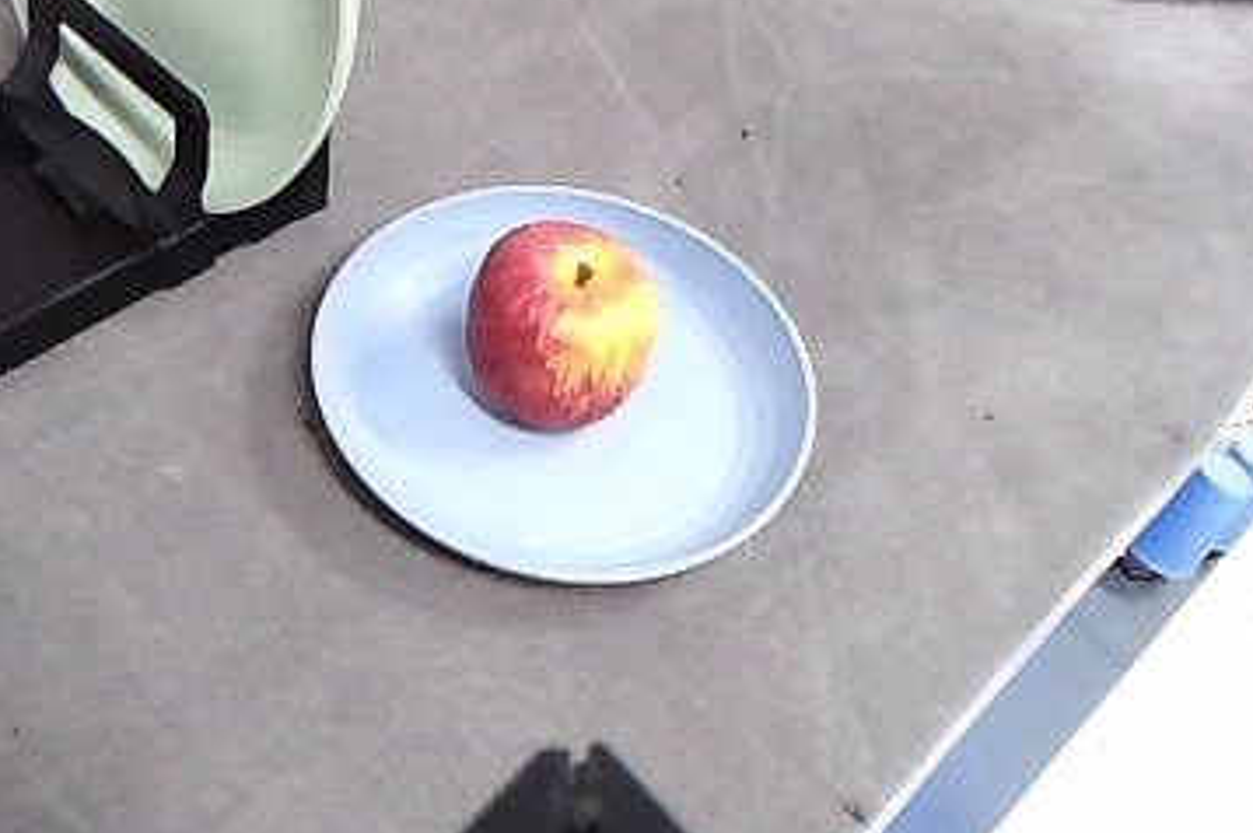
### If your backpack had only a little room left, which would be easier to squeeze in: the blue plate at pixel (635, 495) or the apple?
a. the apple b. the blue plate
a

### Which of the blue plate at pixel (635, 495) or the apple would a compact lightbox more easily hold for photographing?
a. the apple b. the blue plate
a

